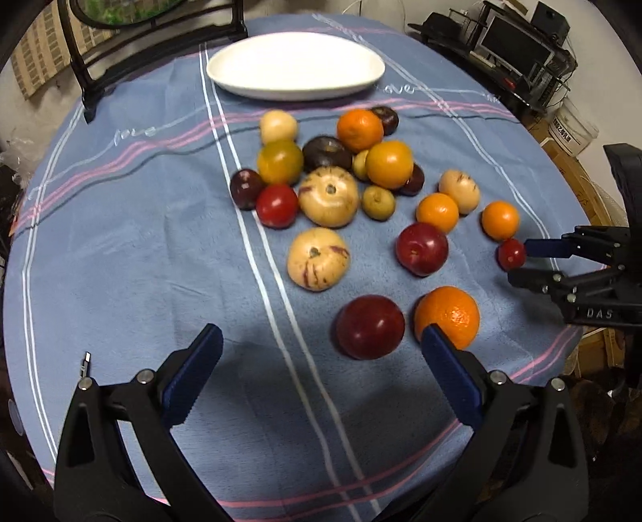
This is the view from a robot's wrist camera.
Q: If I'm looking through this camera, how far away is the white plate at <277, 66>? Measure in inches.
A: 11.4 inches
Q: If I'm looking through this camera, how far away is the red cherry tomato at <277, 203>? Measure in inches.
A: 6.6 inches
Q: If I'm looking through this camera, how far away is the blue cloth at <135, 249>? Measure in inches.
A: 6.4 inches
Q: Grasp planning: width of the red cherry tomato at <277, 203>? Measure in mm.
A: 31 millimetres
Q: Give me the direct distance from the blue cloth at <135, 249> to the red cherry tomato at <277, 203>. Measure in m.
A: 0.128 metres
